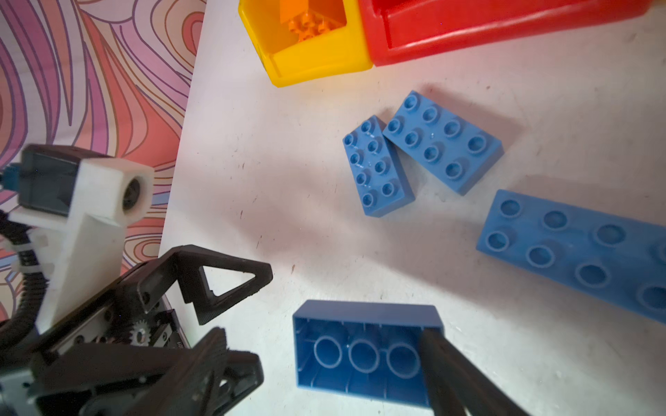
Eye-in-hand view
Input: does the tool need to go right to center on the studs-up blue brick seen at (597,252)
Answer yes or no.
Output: Yes.
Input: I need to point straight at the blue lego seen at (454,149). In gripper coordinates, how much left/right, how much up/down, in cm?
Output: 7.7 right, 5.5 up
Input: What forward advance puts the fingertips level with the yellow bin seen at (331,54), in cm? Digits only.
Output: 15.3
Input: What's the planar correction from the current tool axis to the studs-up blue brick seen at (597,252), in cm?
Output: 11.3 right, 2.9 up
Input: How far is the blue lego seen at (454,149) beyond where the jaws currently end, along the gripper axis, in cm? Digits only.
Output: 7.6
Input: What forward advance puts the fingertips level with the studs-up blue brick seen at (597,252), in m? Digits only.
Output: 0.017
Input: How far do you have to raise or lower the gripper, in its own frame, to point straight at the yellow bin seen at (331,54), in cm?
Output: 10.7 up
